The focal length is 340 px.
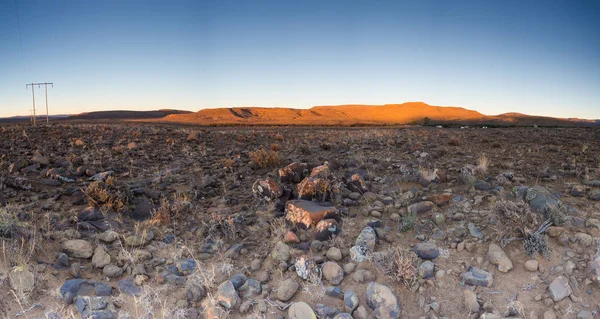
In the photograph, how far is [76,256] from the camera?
149 inches

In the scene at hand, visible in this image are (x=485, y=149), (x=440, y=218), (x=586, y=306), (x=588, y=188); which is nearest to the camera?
(x=586, y=306)

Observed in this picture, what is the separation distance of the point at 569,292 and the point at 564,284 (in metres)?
0.07

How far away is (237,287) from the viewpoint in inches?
134

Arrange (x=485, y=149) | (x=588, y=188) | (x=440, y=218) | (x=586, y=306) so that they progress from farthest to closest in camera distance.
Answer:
(x=485, y=149)
(x=588, y=188)
(x=440, y=218)
(x=586, y=306)

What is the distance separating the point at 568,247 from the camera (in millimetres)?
3680

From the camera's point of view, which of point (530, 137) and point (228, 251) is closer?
point (228, 251)

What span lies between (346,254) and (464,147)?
31.6 ft

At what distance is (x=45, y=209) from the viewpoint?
4.97 metres

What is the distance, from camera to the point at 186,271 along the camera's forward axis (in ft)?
11.9

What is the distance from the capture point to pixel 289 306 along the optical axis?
3186 millimetres

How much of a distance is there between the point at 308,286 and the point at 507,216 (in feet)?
8.24

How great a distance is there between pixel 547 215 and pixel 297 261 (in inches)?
118

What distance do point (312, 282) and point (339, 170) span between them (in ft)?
12.1

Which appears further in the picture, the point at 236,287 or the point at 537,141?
the point at 537,141

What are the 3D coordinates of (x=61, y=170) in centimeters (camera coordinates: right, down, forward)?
(-482, 22, 696)

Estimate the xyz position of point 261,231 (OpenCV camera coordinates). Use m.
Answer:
(-0.50, 0.94, 4.49)

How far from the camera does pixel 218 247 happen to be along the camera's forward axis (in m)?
4.10

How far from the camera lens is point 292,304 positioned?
314 cm

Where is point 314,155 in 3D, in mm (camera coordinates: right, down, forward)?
(409, -113, 9727)

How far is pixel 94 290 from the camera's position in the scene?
3270 mm

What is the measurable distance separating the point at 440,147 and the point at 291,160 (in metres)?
5.87

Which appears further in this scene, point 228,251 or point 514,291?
point 228,251
